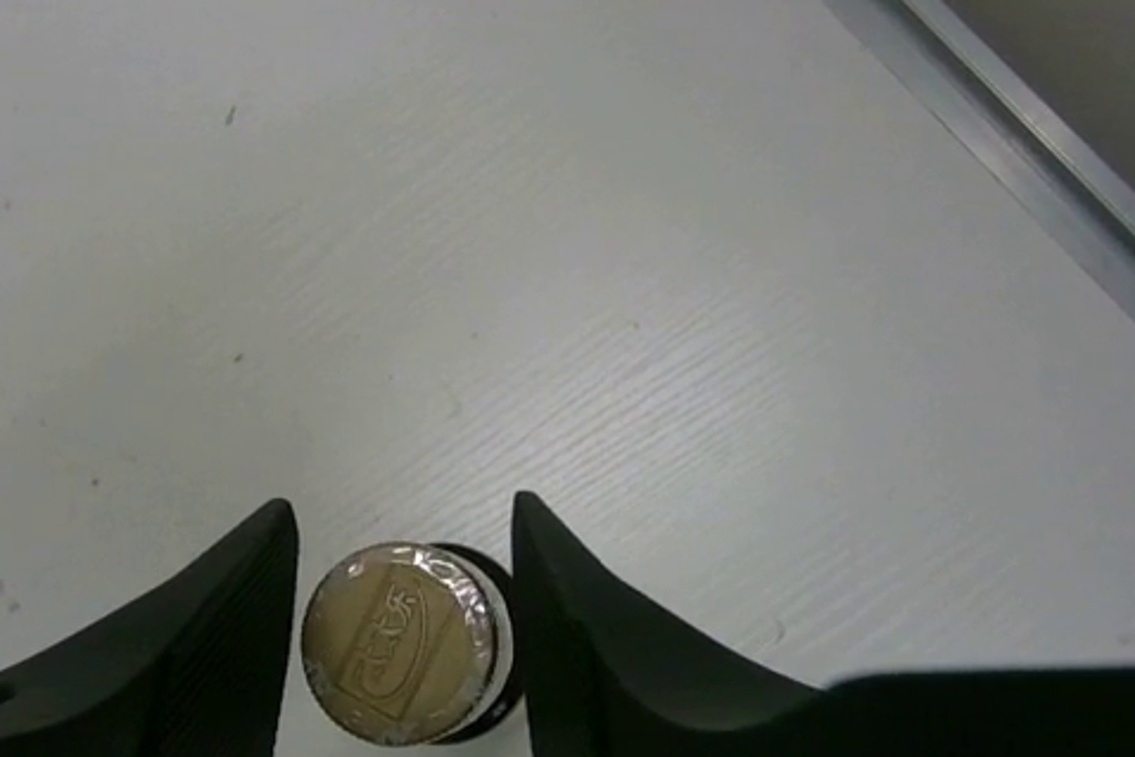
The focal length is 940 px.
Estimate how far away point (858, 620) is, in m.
0.27
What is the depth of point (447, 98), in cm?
32.3
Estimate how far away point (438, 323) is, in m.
0.30
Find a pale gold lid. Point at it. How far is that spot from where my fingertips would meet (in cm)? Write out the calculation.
Where the fingertips would meet: at (402, 518), depth ≈ 14.9 cm
Pale gold lid: at (407, 625), depth ≈ 12.4 cm
Forward = object depth - fingertip depth = 12.4 - 14.9 = -2.5 cm
Right of the fingertips ≈ 0.1 cm
Down from the fingertips ≈ 1.1 cm
Total distance = sqrt(forward^2 + right^2 + down^2) = sqrt((-2.5)^2 + 0.1^2 + 1.1^2) = 2.7 cm
